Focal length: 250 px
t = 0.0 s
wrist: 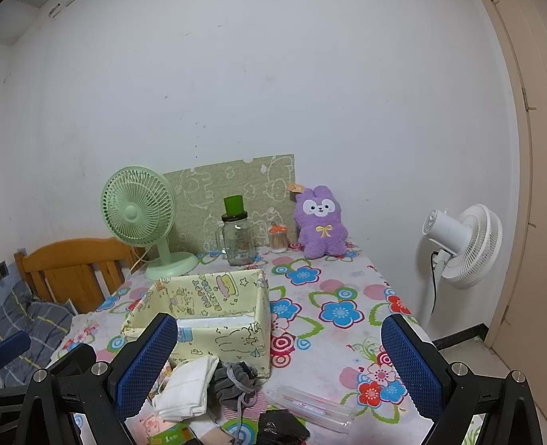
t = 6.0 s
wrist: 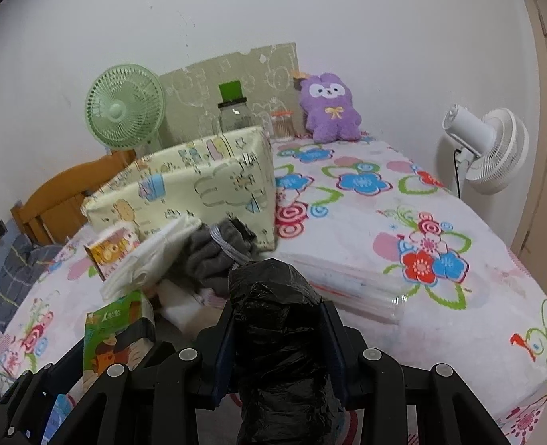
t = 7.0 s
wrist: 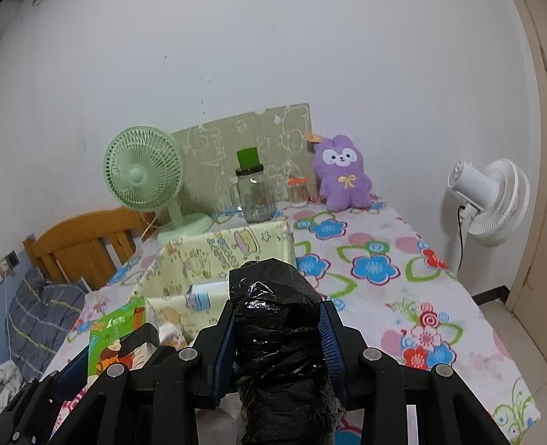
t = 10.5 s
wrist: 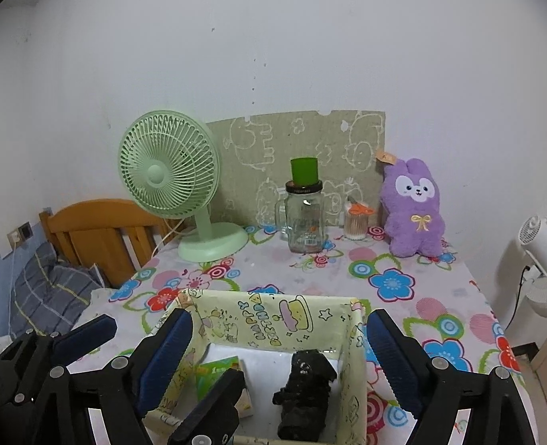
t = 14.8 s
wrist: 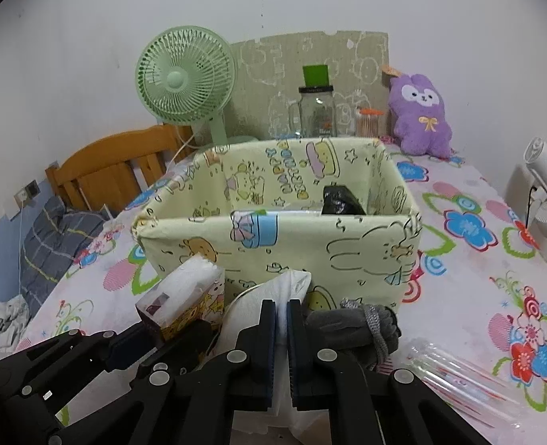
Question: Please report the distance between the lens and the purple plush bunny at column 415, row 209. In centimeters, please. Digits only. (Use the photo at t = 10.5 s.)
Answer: 42.5

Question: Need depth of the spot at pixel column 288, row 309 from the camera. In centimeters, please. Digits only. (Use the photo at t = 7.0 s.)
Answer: 9.4

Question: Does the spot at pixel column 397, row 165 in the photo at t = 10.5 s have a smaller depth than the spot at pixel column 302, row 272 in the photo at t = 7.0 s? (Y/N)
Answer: N

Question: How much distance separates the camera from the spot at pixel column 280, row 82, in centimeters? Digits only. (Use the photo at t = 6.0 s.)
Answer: 61.3

